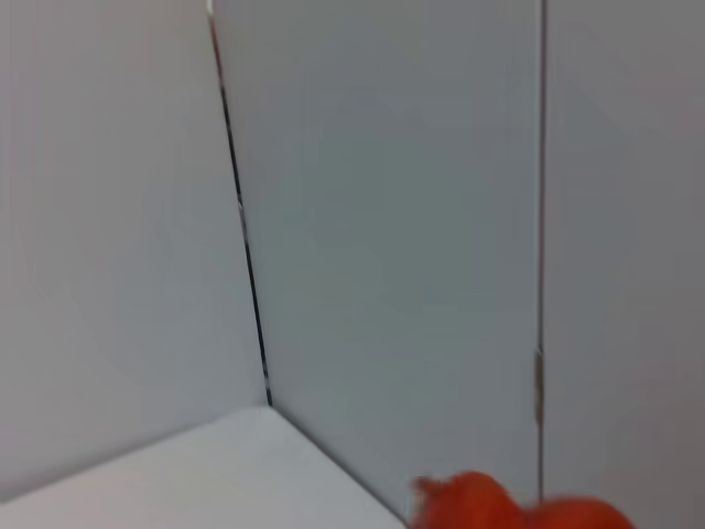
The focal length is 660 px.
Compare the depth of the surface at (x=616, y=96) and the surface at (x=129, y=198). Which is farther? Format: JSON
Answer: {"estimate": "surface at (x=129, y=198)"}
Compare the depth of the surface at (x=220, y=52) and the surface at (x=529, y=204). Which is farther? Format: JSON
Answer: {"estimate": "surface at (x=220, y=52)"}
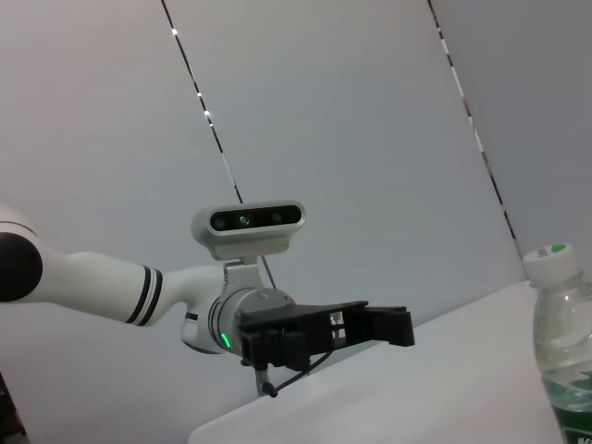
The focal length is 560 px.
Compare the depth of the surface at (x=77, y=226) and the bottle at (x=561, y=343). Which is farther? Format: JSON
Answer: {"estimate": "surface at (x=77, y=226)"}
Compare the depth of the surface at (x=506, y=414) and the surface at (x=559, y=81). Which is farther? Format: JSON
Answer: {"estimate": "surface at (x=559, y=81)"}
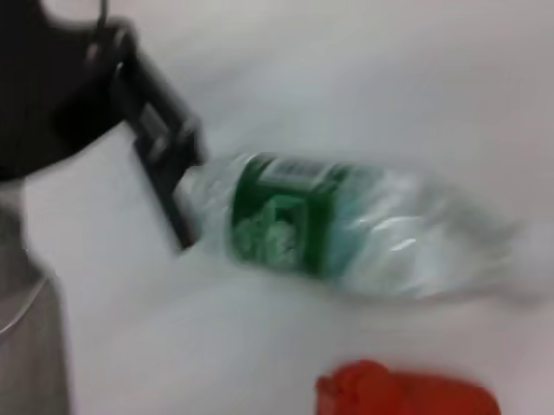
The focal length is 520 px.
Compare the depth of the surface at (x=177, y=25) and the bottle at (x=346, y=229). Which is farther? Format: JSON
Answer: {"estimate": "surface at (x=177, y=25)"}
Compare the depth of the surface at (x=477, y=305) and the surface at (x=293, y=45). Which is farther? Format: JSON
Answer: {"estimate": "surface at (x=293, y=45)"}
